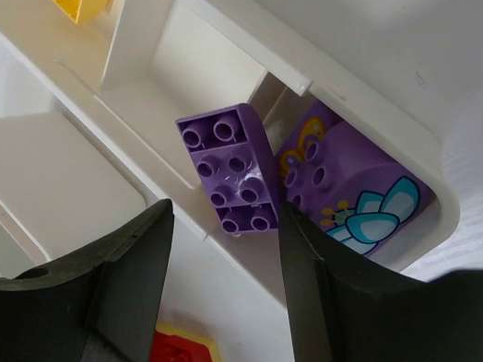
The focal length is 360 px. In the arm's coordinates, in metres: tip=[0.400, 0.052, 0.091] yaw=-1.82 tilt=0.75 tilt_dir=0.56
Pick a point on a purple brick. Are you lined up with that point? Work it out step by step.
Purple brick: at (225, 140)
Where the gripper would land, going straight down: (238, 199)
Error right in the picture: about -0.004 m
Error up in the picture: about 0.027 m
Picture right, in the arm's axes = (cos(yaw), sin(yaw)) = (cos(-1.82), sin(-1.82)) = (-0.247, -0.969)
Picture up, in the arm's axes = (-sin(yaw), cos(yaw)) = (0.969, -0.247)
Move = error right * picture right + error up * picture up = -0.004 * (-0.247, -0.969) + 0.027 * (0.969, -0.247) = (0.027, -0.003) m
Goal = tip + move = (0.400, 0.052) + (0.027, -0.003) = (0.427, 0.049) m
Length of the move = sqrt(0.027^2 + (-0.003)^2) = 0.027 m
Lined up (within 0.02 m)? 0.027 >= 0.02, so no
